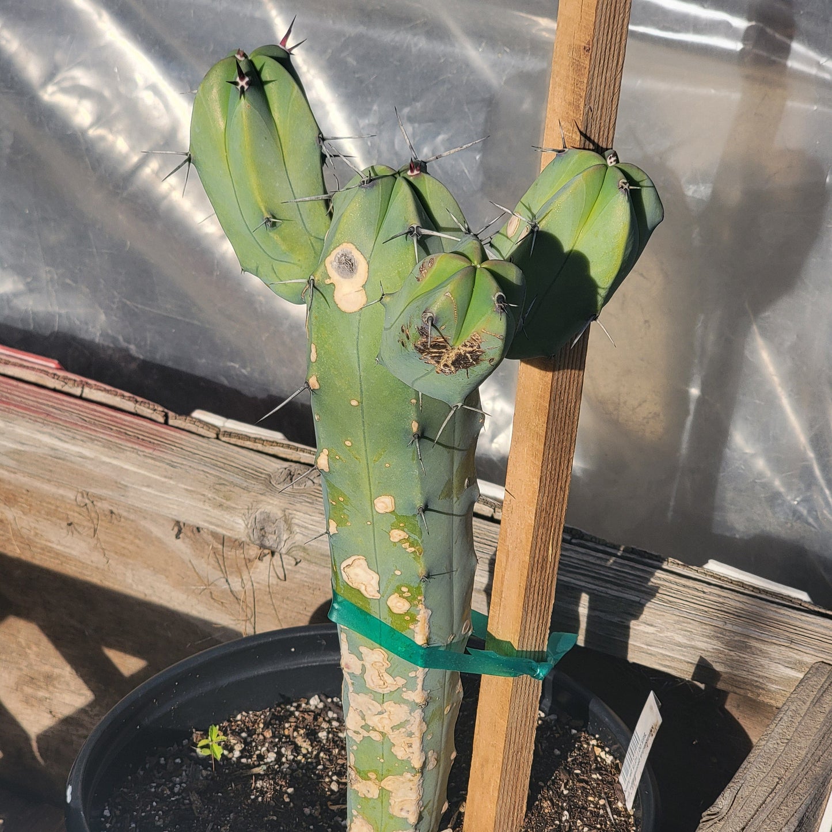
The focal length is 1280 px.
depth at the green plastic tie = 63.0 cm.
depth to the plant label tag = 69.0 cm.
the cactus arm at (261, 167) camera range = 54.4 cm.
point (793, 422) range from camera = 91.7 cm.
